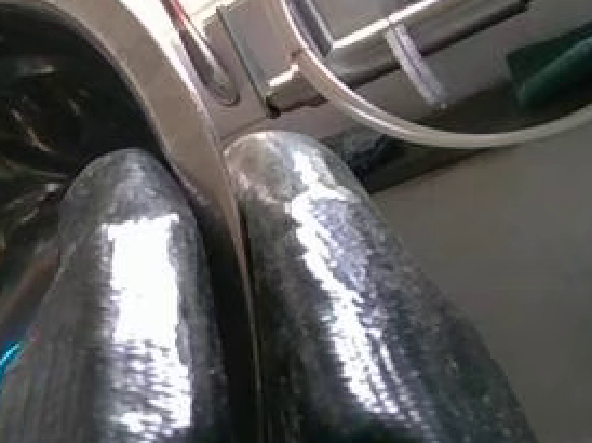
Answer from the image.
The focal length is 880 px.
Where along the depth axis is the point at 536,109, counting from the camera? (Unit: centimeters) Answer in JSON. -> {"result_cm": 47.2}
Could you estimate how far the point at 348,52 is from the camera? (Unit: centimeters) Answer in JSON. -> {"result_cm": 50.3}
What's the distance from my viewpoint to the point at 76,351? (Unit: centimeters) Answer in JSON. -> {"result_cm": 5.9}
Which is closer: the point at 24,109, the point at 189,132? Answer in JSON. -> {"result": "point at 189,132"}
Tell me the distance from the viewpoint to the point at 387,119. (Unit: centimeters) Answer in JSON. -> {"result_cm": 49.0}
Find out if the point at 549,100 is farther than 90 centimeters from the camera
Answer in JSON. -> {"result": false}
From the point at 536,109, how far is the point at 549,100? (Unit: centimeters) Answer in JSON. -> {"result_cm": 0.8}
